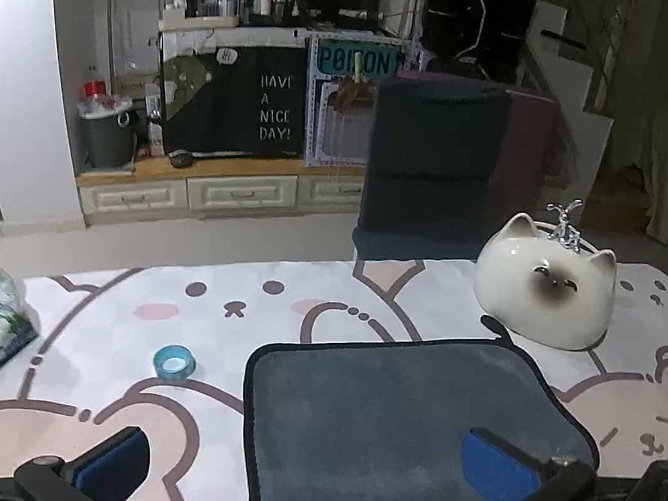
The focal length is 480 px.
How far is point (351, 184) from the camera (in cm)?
205.0
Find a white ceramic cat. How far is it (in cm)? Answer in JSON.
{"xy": [548, 291], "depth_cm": 45.9}
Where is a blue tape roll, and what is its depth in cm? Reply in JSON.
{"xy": [174, 363], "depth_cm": 44.0}
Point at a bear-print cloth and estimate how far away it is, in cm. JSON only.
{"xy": [647, 392], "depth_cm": 44.3}
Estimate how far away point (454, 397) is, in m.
0.418
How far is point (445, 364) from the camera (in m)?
0.453
